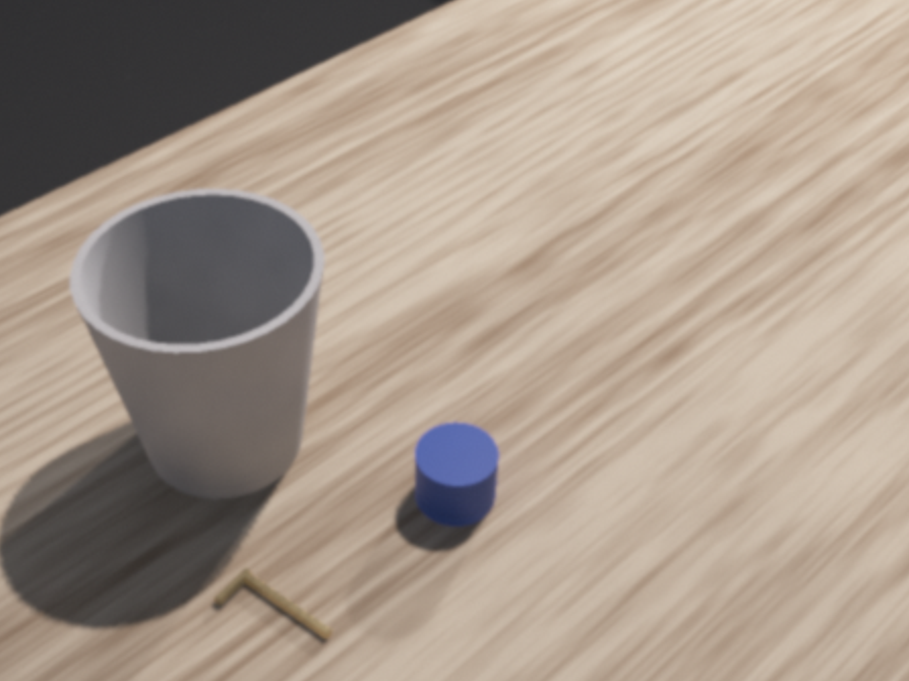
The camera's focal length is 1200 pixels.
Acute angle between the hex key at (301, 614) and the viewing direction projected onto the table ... 56°
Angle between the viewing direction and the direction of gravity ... 46°
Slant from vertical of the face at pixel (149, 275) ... 9°
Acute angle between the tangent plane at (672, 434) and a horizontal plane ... 0°
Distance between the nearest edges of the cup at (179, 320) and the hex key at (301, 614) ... 0.031 m
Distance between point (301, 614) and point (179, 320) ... 0.115 m
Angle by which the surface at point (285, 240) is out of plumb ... 9°
